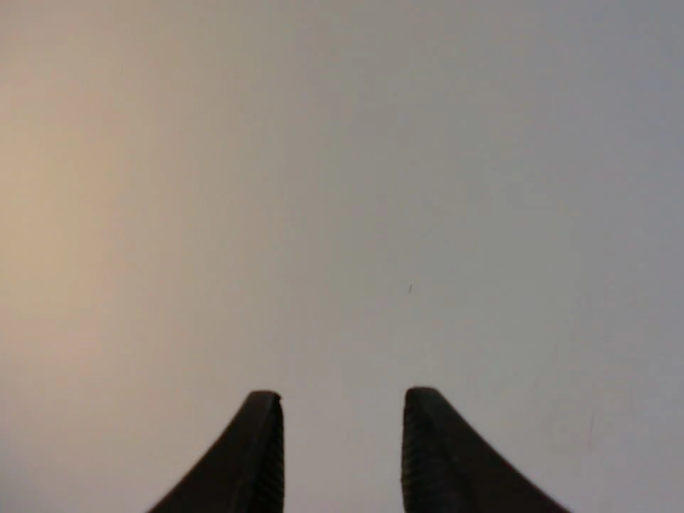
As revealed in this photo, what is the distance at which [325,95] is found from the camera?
62.7 cm

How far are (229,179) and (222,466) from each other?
616mm

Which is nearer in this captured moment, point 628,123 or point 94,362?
point 628,123

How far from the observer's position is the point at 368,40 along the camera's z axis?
1.981 ft

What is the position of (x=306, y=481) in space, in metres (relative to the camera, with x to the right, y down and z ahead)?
(-0.039, 0.246, 0.701)

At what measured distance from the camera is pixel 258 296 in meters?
0.690

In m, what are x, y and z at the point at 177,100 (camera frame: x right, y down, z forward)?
(-0.176, -0.168, 0.693)

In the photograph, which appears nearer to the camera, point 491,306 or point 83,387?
point 491,306

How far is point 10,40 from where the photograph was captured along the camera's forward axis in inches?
30.05

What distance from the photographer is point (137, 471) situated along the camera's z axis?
80.5 centimetres

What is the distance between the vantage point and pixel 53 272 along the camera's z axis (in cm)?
80.3

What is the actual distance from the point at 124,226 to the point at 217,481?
2.325 feet

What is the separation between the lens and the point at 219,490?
0.081 meters

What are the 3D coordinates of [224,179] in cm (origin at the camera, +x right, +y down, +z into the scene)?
(-12.5, -8.2, 68.6)

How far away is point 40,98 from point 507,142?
21.40 inches

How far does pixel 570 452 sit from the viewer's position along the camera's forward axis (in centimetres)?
58.1

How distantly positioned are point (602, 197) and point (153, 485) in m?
0.616

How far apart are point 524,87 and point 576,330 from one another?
0.696ft

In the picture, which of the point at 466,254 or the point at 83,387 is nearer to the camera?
the point at 466,254

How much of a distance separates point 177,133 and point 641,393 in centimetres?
51.8

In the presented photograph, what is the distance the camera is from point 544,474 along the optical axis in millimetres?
594
